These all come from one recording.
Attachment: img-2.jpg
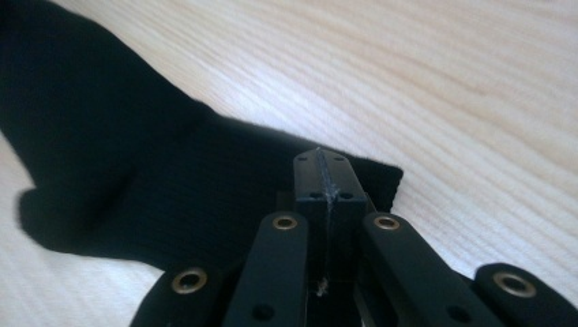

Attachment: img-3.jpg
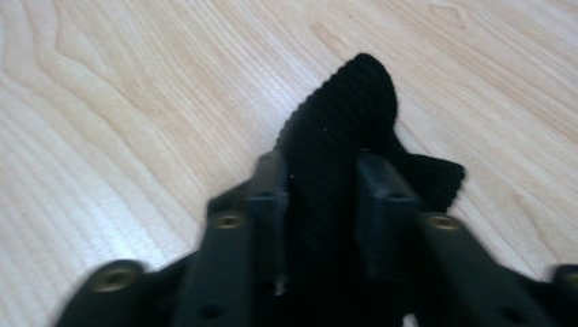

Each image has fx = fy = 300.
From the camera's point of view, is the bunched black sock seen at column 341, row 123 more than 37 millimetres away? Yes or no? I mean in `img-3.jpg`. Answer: yes
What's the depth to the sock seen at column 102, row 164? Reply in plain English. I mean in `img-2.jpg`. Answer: I'd say 124 millimetres.
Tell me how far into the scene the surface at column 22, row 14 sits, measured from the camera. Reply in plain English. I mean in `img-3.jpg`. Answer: Looks like 154 millimetres.
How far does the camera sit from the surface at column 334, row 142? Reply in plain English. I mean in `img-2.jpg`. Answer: It's about 144 millimetres away.
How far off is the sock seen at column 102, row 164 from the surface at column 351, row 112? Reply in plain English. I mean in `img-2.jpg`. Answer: It's about 117 millimetres.
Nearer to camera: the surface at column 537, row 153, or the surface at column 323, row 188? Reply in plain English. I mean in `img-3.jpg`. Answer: Closer: the surface at column 323, row 188
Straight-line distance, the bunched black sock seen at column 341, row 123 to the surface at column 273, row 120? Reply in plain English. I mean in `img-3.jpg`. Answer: About 45 millimetres, straight-line.
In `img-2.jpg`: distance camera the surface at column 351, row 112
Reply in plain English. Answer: It's 152 millimetres away.
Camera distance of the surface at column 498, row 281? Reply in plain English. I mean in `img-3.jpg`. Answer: About 52 millimetres.
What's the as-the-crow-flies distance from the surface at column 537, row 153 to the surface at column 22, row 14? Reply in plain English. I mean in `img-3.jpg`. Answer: Roughly 256 millimetres in a straight line.
